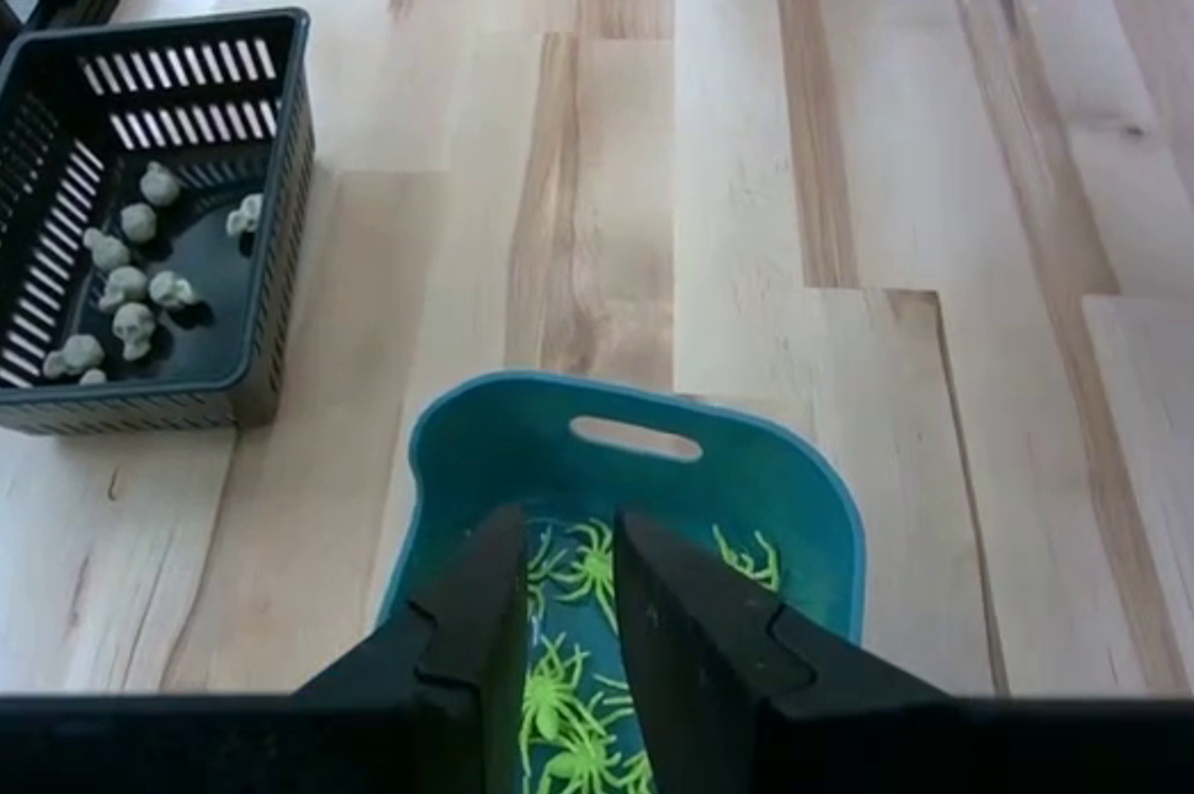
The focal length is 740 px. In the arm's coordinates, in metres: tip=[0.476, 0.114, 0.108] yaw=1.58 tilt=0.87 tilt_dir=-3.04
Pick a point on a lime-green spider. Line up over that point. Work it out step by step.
Lime-green spider: at (585, 578)
Where the gripper would land: (587, 670)
Offset right in the picture ~ 0.001 m
Offset up in the picture ~ 0.025 m
Picture right, in the arm's axes = (cos(yaw), sin(yaw)) = (cos(1.58), sin(1.58)) = (-0.009, 1.000)
Picture up, in the arm's axes = (-sin(yaw), cos(yaw)) = (-1.000, -0.009)
Move = offset right * picture right + offset up * picture up = 0.001 * (-0.009, 1.000) + 0.025 * (-1.000, -0.009) = (-0.025, 0.001) m
New position = tip + move = (0.476, 0.114) + (-0.025, 0.001) = (0.451, 0.115) m
Distance to move = sqrt((-0.025)**2 + 0.001**2) = 0.025 m
Lined up already (within 0.02 m)? 0.025 >= 0.02, so no
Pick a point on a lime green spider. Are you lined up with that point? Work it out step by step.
Lime green spider: at (555, 713)
Where the gripper would land: (587, 670)
Offset right in the picture ~ -0.008 m
Offset up in the picture ~ -0.010 m
Picture right, in the arm's axes = (cos(yaw), sin(yaw)) = (cos(1.58), sin(1.58)) = (-0.009, 1.000)
Picture up, in the arm's axes = (-sin(yaw), cos(yaw)) = (-1.000, -0.009)
Move = offset right * picture right + offset up * picture up = -0.008 * (-0.009, 1.000) + (-0.010) * (-1.000, -0.009) = (0.010, -0.008) m
New position = tip + move = (0.476, 0.114) + (0.010, -0.008) = (0.486, 0.106) m
Distance to move = sqrt(0.010**2 + (-0.008)**2) = 0.013 m
Lined up (within 0.02 m)? 0.013 < 0.02, so yes
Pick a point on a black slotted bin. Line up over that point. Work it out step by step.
Black slotted bin: at (174, 94)
Where the gripper would land: (587, 670)
Offset right in the picture ~ -0.146 m
Offset up in the picture ~ 0.211 m
Picture right, in the arm's axes = (cos(yaw), sin(yaw)) = (cos(1.58), sin(1.58)) = (-0.009, 1.000)
Picture up, in the arm's axes = (-sin(yaw), cos(yaw)) = (-1.000, -0.009)
Move = offset right * picture right + offset up * picture up = -0.146 * (-0.009, 1.000) + 0.211 * (-1.000, -0.009) = (-0.210, -0.148) m
New position = tip + move = (0.476, 0.114) + (-0.210, -0.148) = (0.266, -0.034) m
Distance to move = sqrt((-0.210)**2 + (-0.148)**2) = 0.257 m
Lined up already (within 0.02 m)? 0.257 >= 0.02, so no
